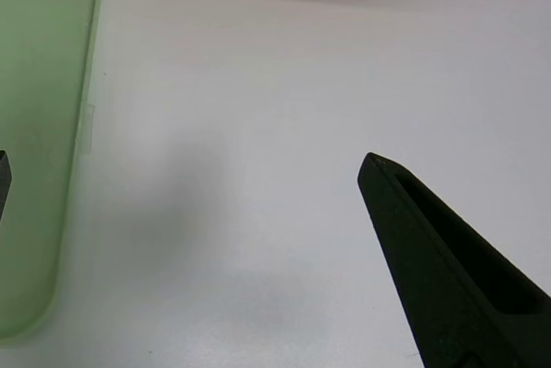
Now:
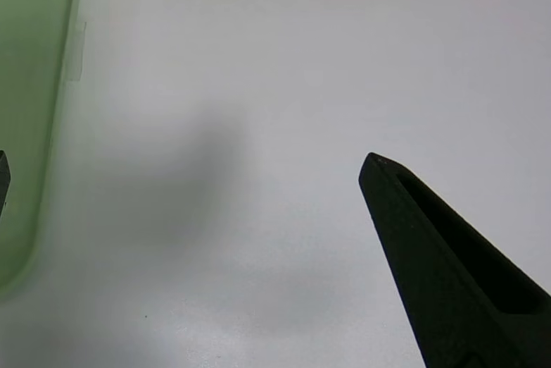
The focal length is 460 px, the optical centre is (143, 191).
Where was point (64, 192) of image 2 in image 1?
[78, 246]
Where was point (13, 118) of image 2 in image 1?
[35, 186]
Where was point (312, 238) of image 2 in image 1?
[292, 280]
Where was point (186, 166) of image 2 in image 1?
[181, 222]
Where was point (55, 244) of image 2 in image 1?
[71, 291]
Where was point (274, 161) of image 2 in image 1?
[256, 215]
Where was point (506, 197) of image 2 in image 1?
hidden
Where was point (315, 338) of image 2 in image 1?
out of view
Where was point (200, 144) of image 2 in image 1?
[192, 203]
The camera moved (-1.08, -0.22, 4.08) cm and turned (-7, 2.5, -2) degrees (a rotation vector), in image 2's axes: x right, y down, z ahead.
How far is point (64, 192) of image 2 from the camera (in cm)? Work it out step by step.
In image 1: (78, 246)
Lens distortion: small
Without the rotation = (78, 246) rotated by (7, -2.5, 2) degrees = (57, 187)
Parallax in x = 57 - 64 = -7 px, too small to triangulate
Estimated depth ~ 21.7 cm
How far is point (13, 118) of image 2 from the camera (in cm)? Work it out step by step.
In image 1: (35, 186)
Lens distortion: small
Without the rotation = (35, 186) rotated by (7, -2.5, 2) degrees = (14, 125)
Parallax in y = 125 - 118 = 7 px, too small to triangulate
Estimated depth ~ 22.0 cm
